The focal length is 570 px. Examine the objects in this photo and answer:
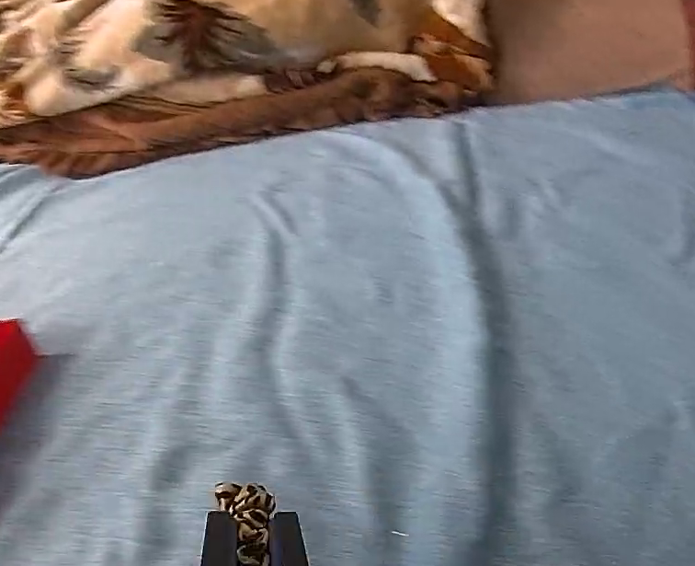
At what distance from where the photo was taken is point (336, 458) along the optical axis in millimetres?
246

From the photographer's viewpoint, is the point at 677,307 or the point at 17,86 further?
the point at 17,86

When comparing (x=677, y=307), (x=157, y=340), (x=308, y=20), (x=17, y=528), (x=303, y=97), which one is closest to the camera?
(x=17, y=528)

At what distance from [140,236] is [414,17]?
361 millimetres

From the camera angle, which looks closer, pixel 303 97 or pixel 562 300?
pixel 562 300

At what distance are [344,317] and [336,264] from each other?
0.182 ft

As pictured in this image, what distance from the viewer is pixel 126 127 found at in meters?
0.616

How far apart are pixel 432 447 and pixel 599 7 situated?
546 mm

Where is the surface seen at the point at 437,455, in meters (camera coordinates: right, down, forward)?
(0.041, 0.074, 0.238)

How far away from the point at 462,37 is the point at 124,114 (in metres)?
0.389

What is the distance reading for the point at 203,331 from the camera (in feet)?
1.120

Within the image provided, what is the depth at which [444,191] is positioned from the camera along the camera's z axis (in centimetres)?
41.1

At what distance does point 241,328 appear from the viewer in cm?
33.8

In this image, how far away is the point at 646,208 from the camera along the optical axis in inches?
14.51

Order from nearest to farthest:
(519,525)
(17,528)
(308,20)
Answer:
1. (519,525)
2. (17,528)
3. (308,20)

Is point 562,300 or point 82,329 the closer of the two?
point 562,300

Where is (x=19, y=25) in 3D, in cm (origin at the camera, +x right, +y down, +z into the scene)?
(-42.6, -38.3, 63.2)

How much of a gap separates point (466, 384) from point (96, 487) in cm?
19.1

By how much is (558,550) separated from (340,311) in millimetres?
189

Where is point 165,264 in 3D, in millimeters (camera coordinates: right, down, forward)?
(-138, -16, 415)

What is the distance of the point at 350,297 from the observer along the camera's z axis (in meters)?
0.344

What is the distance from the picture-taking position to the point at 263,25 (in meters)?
0.523

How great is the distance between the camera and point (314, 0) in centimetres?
51.6
